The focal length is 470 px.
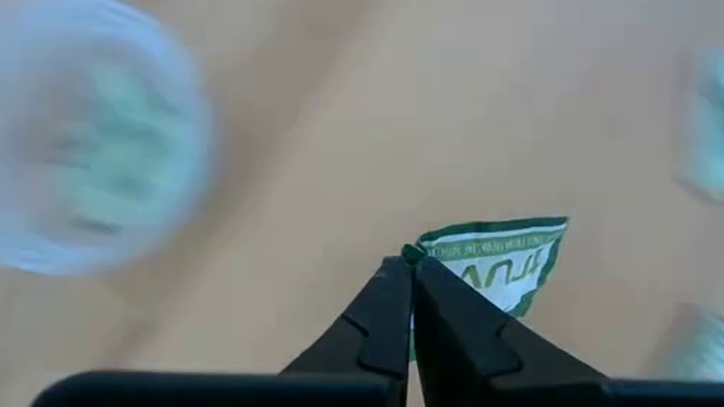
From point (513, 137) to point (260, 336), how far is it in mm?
146

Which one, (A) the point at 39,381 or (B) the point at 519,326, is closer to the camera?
(B) the point at 519,326

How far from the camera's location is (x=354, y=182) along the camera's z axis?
0.217 m

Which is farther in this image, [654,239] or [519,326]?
[654,239]

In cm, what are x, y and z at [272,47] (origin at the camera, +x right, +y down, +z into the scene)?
(-4.3, -7.5, 22.5)

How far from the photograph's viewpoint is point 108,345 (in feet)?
0.709

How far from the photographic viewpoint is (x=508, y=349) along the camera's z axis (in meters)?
0.065

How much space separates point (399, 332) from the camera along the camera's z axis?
0.070 metres

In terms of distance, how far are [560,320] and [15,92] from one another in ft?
0.805

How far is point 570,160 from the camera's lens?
21.2 cm

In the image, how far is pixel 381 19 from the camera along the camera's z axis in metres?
0.223

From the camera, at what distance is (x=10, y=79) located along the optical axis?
0.590 ft

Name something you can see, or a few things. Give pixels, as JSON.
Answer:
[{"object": "sachet", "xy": [497, 258]}]

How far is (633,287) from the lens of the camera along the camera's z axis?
8.12 inches

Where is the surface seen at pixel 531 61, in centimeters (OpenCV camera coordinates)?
(7.8, -6.5, 21.7)

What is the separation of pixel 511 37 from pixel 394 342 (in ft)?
0.629

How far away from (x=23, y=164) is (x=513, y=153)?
212mm

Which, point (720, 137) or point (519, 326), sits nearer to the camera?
point (519, 326)
